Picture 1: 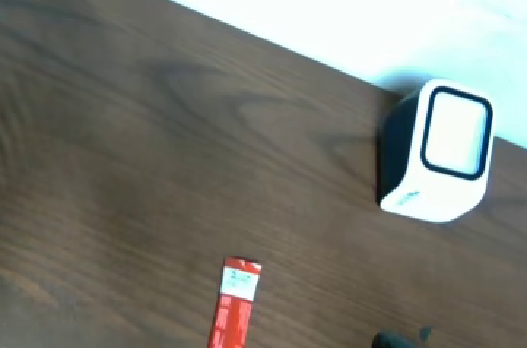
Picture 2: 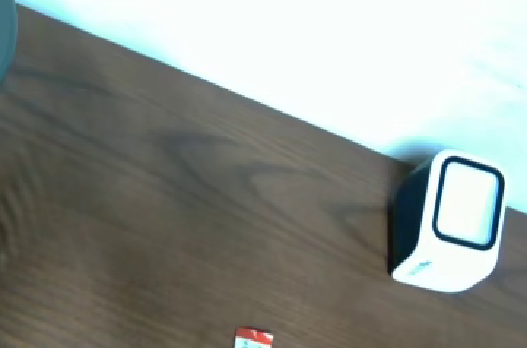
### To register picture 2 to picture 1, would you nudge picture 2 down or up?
up

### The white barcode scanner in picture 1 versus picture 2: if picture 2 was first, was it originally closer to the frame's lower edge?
yes

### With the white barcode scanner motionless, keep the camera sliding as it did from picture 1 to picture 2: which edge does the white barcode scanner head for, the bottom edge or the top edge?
the bottom edge

